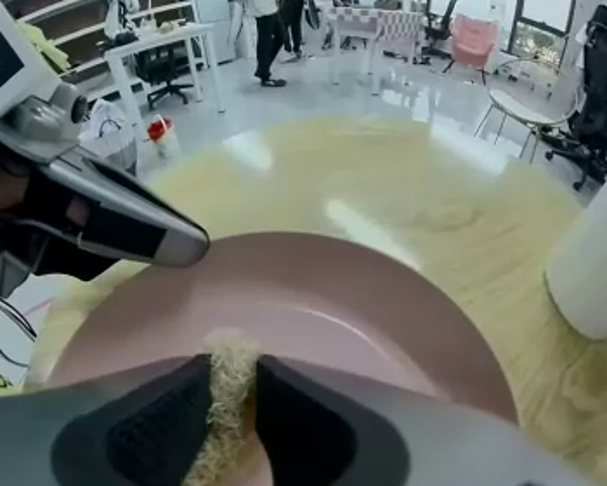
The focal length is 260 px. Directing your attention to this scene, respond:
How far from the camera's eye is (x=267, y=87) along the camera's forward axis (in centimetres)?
276.1

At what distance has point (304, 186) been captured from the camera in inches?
10.11

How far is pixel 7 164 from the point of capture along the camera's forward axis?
0.06 meters

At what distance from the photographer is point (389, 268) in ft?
0.64

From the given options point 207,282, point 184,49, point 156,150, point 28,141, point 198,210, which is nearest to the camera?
point 28,141

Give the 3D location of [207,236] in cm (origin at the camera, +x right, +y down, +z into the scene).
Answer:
(-6.1, -0.4, 15.9)

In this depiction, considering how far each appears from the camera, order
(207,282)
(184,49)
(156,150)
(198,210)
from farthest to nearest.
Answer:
(184,49), (156,150), (198,210), (207,282)

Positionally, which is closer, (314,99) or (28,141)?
(28,141)

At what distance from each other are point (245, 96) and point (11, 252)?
9.889 feet

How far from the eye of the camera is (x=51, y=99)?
8.7 cm

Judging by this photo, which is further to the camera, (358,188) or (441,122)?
(441,122)

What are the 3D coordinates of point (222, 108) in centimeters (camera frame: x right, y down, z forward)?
(-74.2, -132.9, 228.7)

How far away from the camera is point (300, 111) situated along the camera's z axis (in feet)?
7.70

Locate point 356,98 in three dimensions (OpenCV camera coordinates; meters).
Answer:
(0.615, -1.511, 2.607)

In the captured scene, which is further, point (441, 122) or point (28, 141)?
point (441, 122)

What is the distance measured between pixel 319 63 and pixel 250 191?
13.417ft

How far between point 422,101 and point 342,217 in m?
3.13

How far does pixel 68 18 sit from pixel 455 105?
5.13m

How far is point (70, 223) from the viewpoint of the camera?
0.09 metres

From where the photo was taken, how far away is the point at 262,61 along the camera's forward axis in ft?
8.65

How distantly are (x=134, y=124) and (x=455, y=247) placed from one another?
7.487ft

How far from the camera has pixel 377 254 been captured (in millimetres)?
199

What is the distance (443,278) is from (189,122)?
100.56 inches
